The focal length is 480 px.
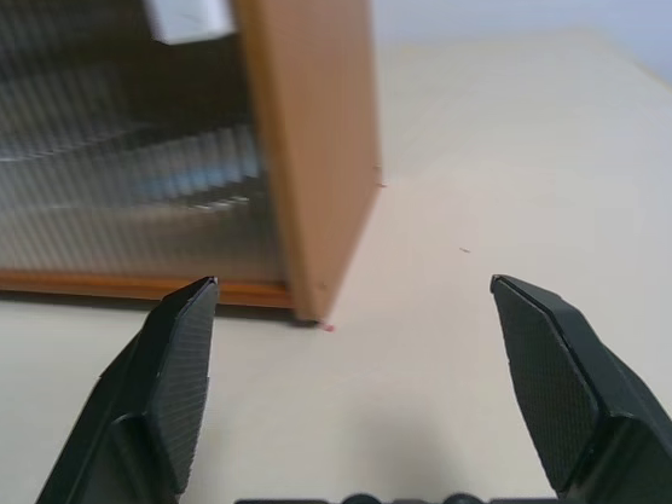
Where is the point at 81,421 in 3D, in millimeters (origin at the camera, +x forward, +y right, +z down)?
(64, -35, 24)

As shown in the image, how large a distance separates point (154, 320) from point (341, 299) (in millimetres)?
183

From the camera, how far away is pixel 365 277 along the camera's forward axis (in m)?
0.27

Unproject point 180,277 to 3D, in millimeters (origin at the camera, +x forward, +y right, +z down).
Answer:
(260, -86, 14)

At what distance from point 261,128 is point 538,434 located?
149mm

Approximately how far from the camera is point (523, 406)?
3.69 inches

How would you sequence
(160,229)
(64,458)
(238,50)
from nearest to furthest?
(64,458) → (238,50) → (160,229)

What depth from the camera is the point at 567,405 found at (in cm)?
7.6

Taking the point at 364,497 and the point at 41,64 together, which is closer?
the point at 364,497

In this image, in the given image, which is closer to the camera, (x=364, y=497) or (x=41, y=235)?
(x=364, y=497)

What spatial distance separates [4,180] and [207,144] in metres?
0.12

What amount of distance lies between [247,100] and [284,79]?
18mm

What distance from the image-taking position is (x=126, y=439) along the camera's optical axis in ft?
0.21

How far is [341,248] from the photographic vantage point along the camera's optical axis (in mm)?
268

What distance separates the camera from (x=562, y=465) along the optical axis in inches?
3.03

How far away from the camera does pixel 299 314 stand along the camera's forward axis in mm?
244

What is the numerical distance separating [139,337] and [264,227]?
6.00 inches

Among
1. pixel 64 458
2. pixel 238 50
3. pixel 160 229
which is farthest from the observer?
pixel 160 229

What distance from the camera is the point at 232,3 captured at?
0.16 meters

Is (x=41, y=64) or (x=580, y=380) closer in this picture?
(x=580, y=380)

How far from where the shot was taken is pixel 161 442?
68 mm

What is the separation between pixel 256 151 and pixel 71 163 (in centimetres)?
9.9

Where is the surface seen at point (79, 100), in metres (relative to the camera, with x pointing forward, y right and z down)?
(0.206, -0.113, -0.067)
